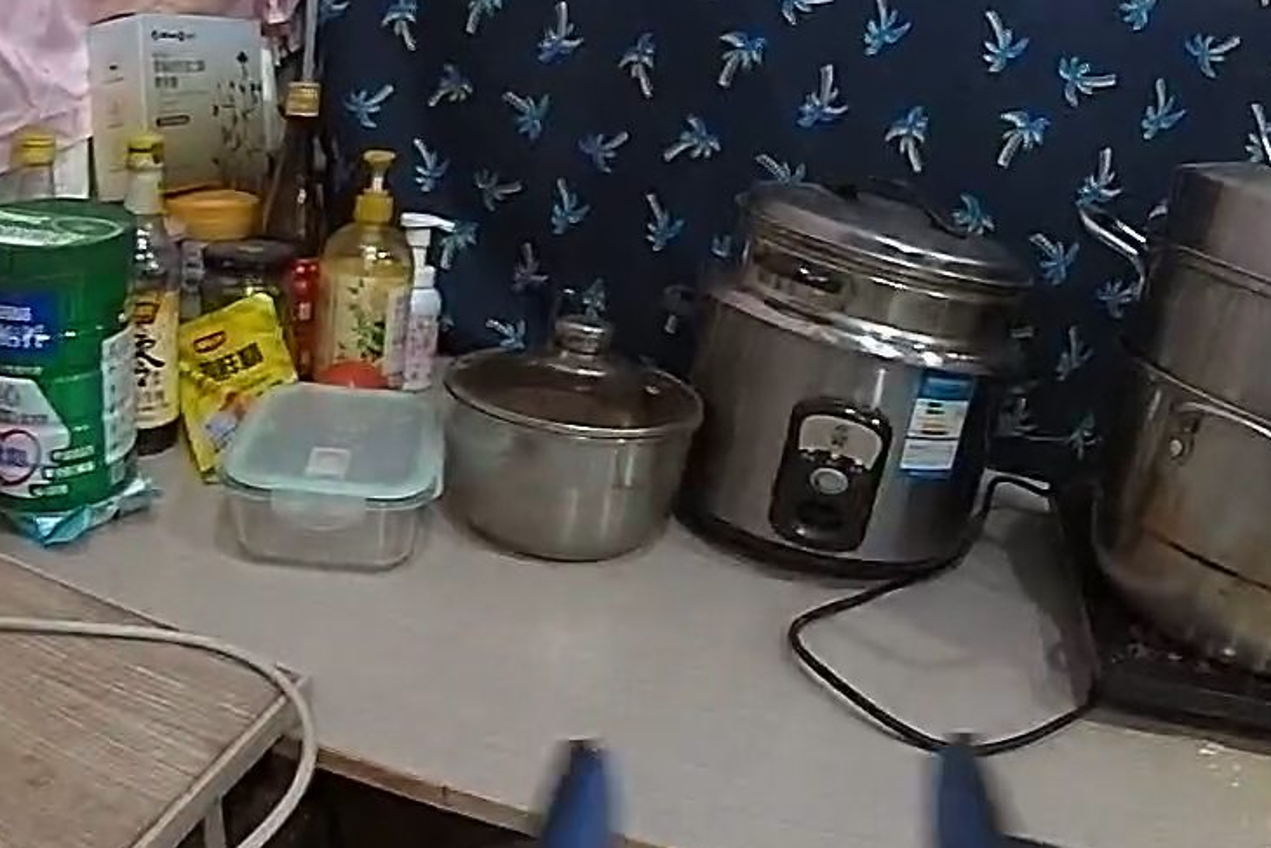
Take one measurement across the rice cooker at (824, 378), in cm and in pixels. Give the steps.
Actual span ≈ 22.1 cm
Edge pixels: (697, 359), (997, 404)
Span in pixels = sqrt((997 - 697)^2 + (404 - 359)^2) = 303 px
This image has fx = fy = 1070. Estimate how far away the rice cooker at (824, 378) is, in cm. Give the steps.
Depth = focal length * actual span / span in pixels = 1070 * 22.1 / 303 = 78.0 cm
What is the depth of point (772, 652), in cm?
68.2
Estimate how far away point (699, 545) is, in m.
0.811
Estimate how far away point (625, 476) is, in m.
0.730
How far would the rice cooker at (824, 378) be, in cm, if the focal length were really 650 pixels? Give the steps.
Depth = focal length * actual span / span in pixels = 650 * 22.1 / 303 = 47.4 cm
